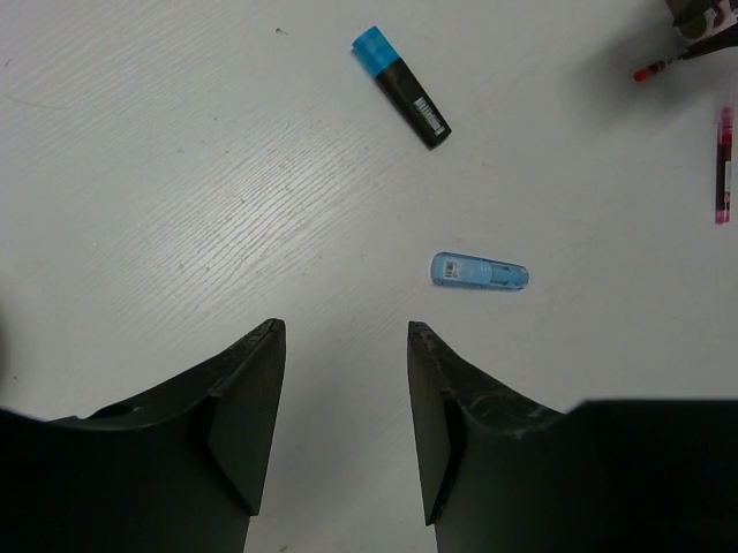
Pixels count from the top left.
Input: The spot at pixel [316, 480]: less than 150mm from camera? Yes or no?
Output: No
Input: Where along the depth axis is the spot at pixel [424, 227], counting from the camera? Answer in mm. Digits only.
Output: 379
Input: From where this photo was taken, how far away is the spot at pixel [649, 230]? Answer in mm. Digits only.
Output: 421
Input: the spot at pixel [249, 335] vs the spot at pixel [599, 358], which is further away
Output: spot at pixel [599, 358]
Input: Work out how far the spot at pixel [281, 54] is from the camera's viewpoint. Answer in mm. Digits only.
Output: 359
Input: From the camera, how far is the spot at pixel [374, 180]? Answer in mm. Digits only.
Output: 371
